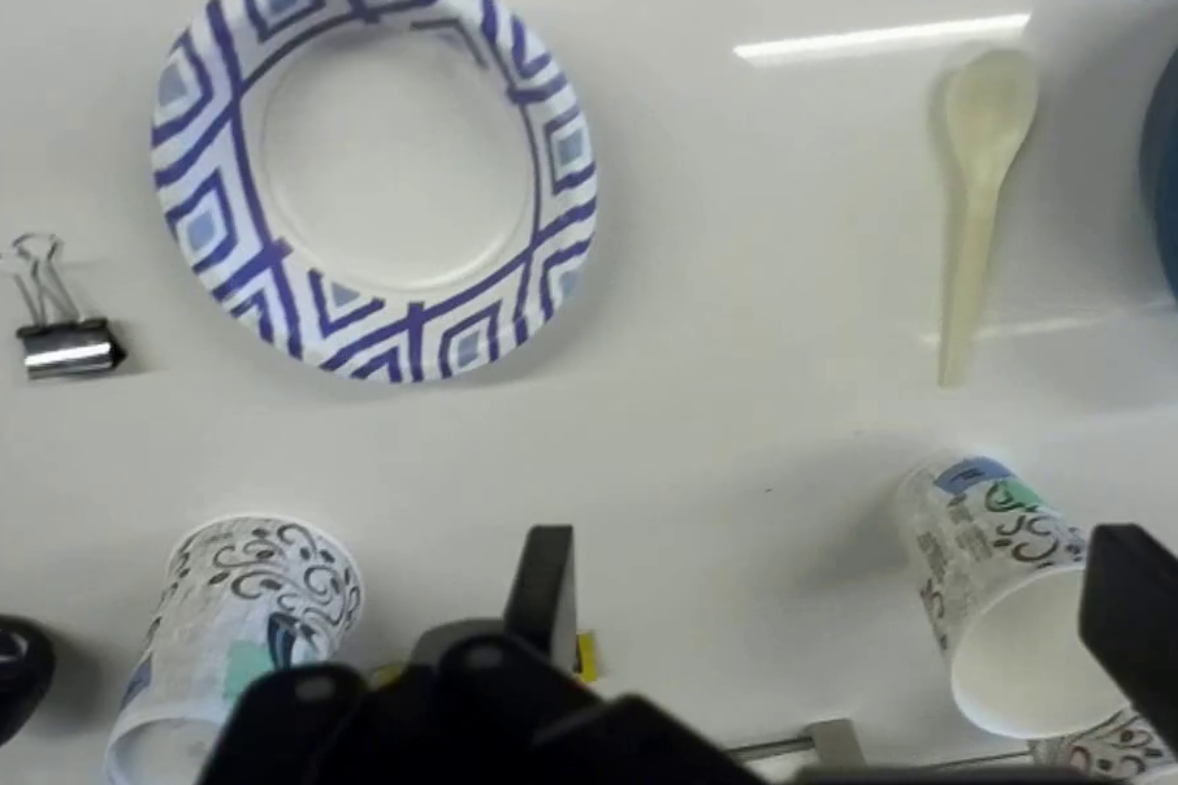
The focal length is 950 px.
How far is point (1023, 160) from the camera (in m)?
0.387
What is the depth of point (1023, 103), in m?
0.368
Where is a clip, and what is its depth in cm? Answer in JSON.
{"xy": [72, 348], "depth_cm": 37.3}
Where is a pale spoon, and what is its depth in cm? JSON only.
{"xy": [978, 198], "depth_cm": 38.7}
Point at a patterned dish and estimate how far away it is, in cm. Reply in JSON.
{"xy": [397, 159], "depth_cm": 35.8}
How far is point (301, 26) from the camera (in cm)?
32.1
